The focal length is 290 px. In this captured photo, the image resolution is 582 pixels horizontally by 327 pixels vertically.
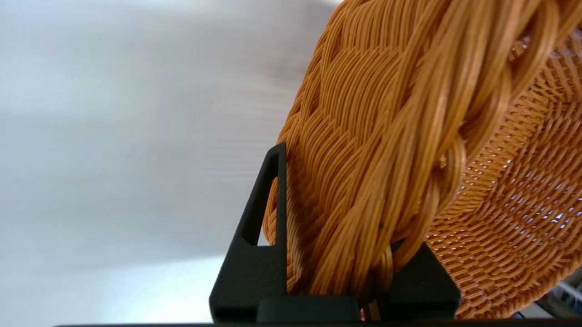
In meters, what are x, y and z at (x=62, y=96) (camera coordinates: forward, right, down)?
(0.154, -0.123, -0.037)

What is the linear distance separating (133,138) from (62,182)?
0.157ft

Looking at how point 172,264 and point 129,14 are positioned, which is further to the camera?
point 172,264

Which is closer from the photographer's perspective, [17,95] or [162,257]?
[17,95]

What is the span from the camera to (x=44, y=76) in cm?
14.7

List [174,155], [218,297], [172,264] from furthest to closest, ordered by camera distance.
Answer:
[172,264], [174,155], [218,297]

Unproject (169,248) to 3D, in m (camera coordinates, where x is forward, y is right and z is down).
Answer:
(0.226, -0.098, 0.063)

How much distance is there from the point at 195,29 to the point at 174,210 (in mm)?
124

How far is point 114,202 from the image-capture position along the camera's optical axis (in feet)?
0.627

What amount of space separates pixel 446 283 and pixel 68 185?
20.2 centimetres

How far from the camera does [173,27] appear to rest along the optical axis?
16.1 cm

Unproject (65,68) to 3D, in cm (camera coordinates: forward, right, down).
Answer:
(14.9, -11.8, -5.1)

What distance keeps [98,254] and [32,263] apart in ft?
0.115

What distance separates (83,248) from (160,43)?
0.145 metres

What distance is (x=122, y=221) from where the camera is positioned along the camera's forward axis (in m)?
0.199

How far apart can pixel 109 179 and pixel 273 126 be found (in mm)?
113

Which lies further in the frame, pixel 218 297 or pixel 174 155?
pixel 174 155

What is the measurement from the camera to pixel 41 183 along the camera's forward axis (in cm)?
16.8

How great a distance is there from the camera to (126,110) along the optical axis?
0.556ft

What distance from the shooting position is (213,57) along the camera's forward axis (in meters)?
0.177

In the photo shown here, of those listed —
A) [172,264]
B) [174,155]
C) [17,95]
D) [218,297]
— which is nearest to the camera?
[218,297]

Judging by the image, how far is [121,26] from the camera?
15.1 centimetres

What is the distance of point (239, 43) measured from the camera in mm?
180
